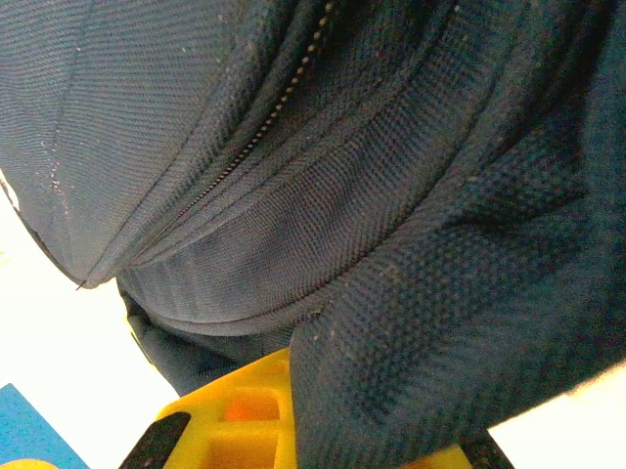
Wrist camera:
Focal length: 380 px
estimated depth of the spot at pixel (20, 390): 70.2 centimeters.
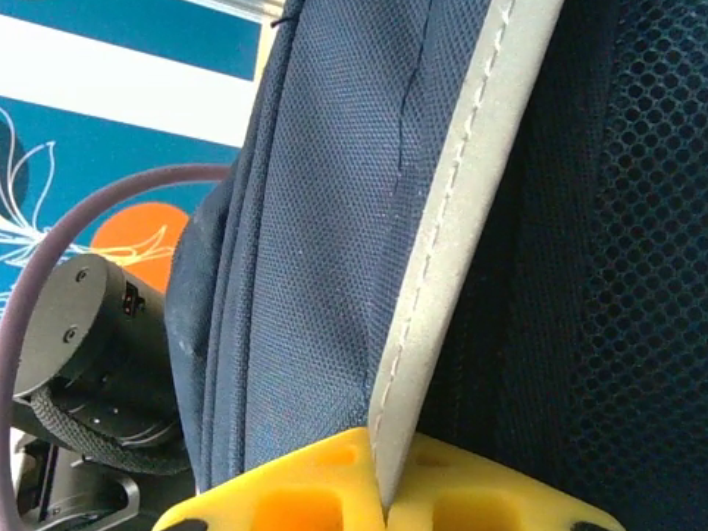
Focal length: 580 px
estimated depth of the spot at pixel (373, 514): 6.5 centimeters.
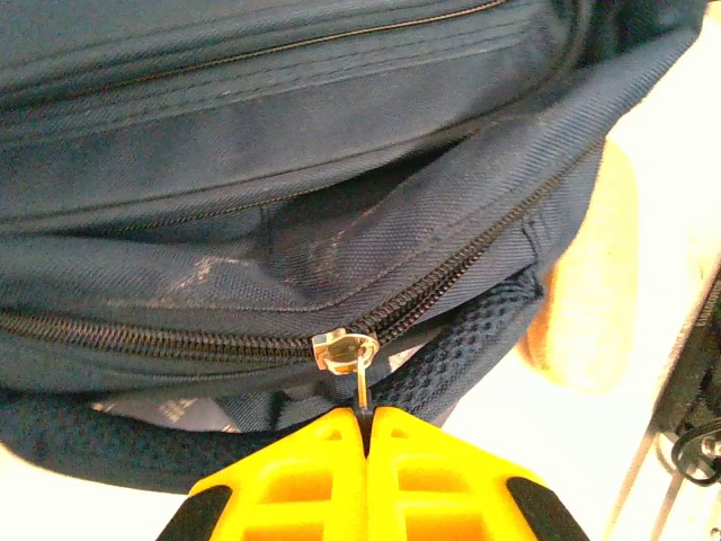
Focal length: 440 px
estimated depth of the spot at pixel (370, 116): 12.3 centimeters.
